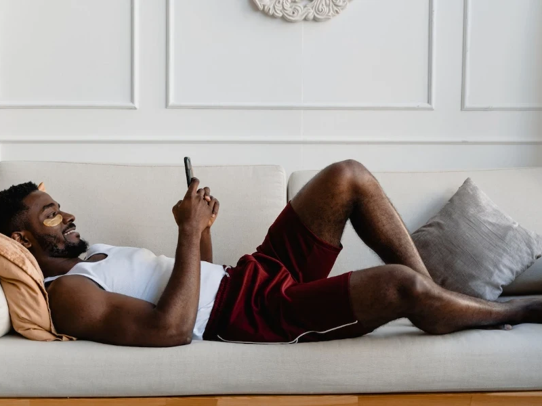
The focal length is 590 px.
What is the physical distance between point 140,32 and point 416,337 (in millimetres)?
1778

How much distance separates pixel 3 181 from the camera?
7.24ft

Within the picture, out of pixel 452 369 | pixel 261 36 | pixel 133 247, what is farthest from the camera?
pixel 261 36

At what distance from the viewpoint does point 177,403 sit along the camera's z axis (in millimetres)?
1518

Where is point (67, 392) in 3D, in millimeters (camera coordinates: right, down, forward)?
(-516, 480, 1498)

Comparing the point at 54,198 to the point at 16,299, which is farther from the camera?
the point at 54,198

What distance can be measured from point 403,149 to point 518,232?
734 mm

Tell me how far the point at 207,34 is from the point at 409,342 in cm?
165

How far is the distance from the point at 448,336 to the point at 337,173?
0.55 metres

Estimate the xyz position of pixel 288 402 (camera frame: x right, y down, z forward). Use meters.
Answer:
(0.04, 0.52, 1.53)

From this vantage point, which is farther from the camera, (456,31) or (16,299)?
(456,31)

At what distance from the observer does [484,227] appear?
207 cm

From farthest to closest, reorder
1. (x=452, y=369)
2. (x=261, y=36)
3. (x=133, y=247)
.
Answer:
(x=261, y=36) → (x=133, y=247) → (x=452, y=369)

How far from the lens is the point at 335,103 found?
262 centimetres

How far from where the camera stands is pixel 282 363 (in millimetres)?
1510

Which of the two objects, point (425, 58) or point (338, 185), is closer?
point (338, 185)

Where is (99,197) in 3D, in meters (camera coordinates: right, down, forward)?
(-0.63, -0.02, 2.16)

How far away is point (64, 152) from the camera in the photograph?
8.49 feet

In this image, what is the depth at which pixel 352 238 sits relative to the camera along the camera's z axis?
2188mm

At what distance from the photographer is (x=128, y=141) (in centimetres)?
259

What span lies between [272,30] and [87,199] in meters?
1.10

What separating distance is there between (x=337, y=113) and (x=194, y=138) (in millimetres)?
646

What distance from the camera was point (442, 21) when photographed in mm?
2632
